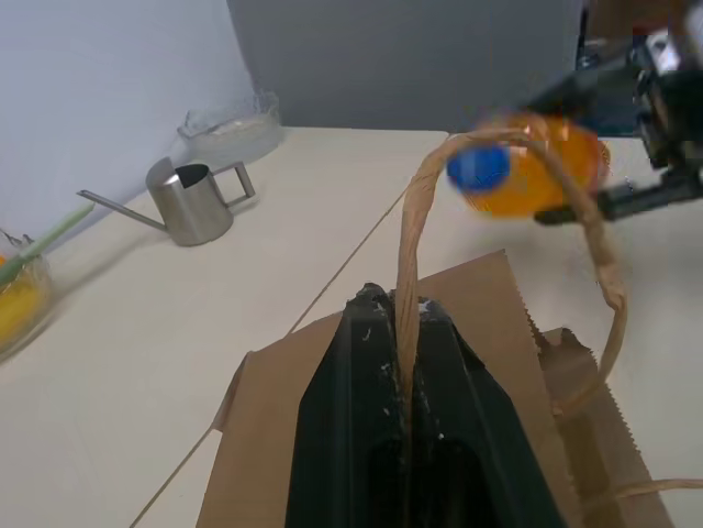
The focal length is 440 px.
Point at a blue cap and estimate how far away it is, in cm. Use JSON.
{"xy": [479, 169], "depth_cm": 23.3}
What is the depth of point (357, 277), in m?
0.384
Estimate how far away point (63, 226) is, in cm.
41.8
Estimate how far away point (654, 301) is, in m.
0.287
